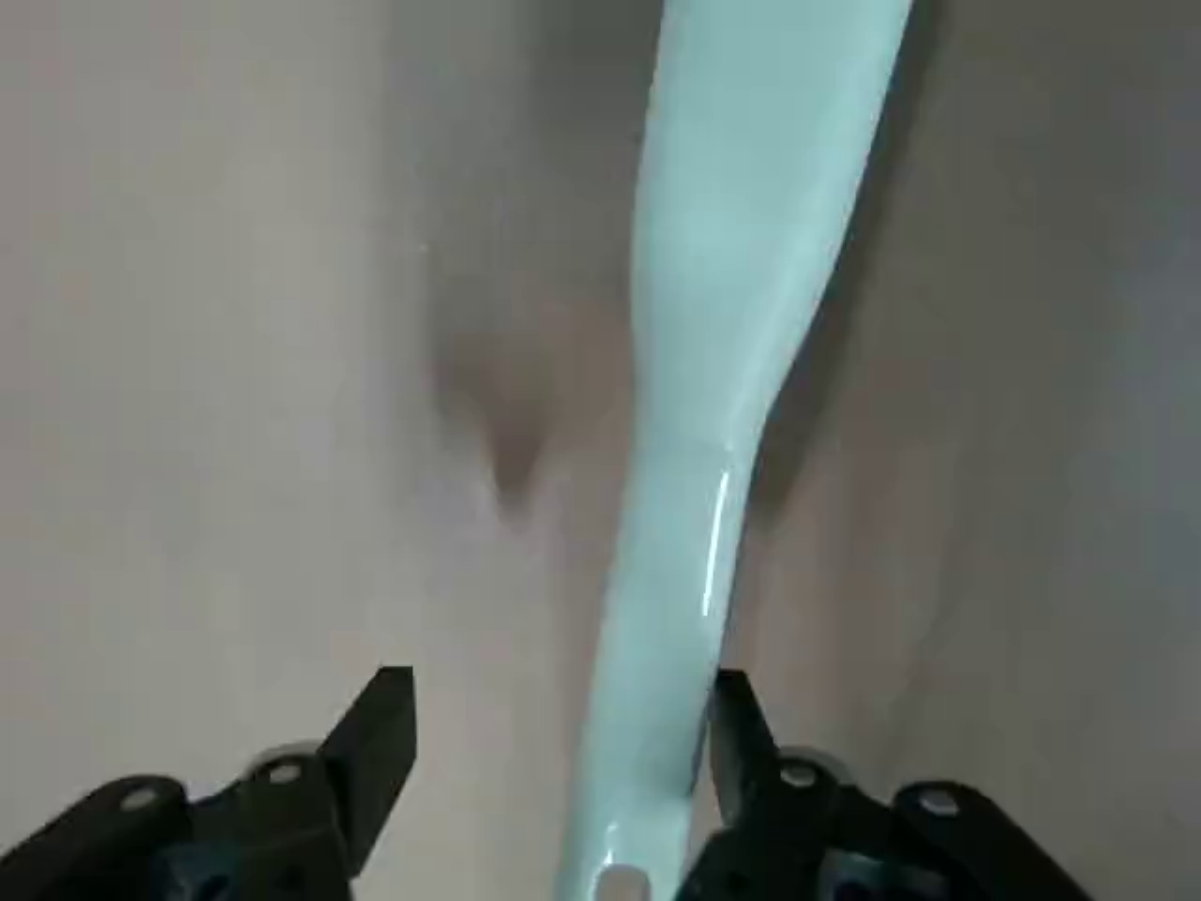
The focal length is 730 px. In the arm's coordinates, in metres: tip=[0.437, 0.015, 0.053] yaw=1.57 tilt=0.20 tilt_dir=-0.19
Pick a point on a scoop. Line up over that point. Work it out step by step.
Scoop: pixel (770, 92)
Spot straight below the gripper: (584, 581)
Offset right in the picture ≈ 0.036 m
Offset up in the picture ≈ 0.117 m
Picture right, in the arm's axes = (cos(yaw), sin(yaw)) = (cos(1.57), sin(1.57)) = (0.001, 1.000)
Picture up, in the arm's axes = (-sin(yaw), cos(yaw)) = (-1.000, 0.001)
Move = offset right × picture right + offset up × picture up = 0.036 × (0.001, 1.000) + 0.117 × (-1.000, 0.001) = (-0.117, 0.036) m
Goal = tip + move = (0.437, 0.015) + (-0.117, 0.036) = (0.320, 0.051) m
Length of the move = √((-0.117)² + 0.036²) = 0.122 m
Lined up already (within 0.02 m)? 0.122 ≥ 0.02, so no
